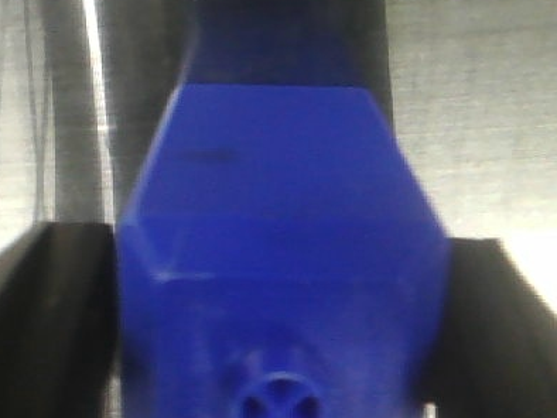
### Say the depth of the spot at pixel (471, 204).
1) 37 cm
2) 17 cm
2

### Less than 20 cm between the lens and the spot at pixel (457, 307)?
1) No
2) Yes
2

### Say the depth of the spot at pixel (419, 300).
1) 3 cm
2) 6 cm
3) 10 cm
3

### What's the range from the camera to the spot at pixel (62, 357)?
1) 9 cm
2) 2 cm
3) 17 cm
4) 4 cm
1

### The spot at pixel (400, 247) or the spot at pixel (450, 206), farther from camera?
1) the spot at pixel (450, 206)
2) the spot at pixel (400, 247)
1

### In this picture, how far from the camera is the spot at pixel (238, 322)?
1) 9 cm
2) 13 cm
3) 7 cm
1

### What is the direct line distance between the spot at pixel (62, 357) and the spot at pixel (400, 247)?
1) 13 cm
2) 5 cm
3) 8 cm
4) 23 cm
2

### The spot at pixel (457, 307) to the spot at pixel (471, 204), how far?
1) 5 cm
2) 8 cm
2

